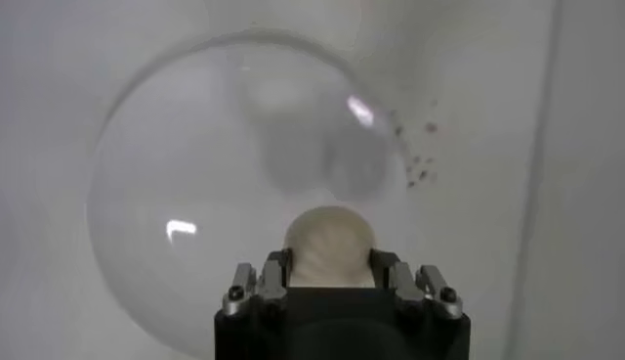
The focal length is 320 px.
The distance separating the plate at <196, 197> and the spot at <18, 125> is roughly 17.1cm.
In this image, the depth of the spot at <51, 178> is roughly 30.2cm.
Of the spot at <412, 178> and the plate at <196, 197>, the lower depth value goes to the plate at <196, 197>.
